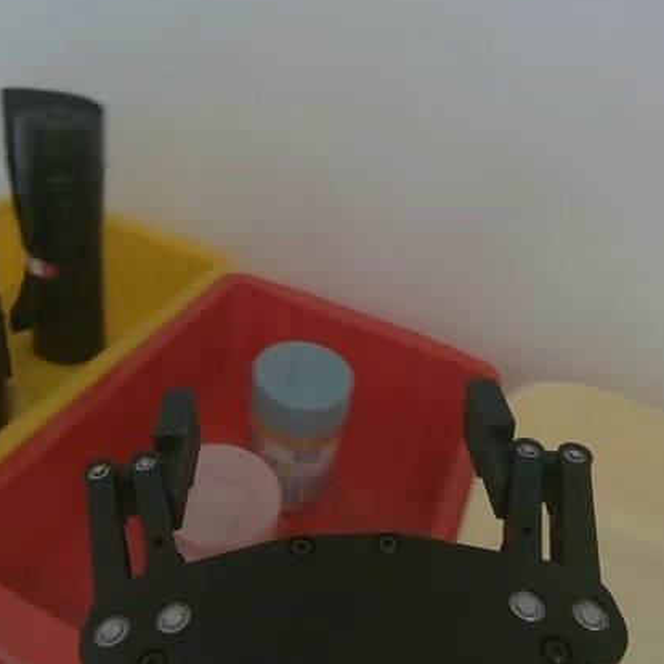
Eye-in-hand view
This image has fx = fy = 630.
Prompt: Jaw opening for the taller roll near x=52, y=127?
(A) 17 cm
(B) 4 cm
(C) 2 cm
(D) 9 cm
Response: B

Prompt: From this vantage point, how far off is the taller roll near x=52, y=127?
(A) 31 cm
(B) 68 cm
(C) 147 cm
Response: A

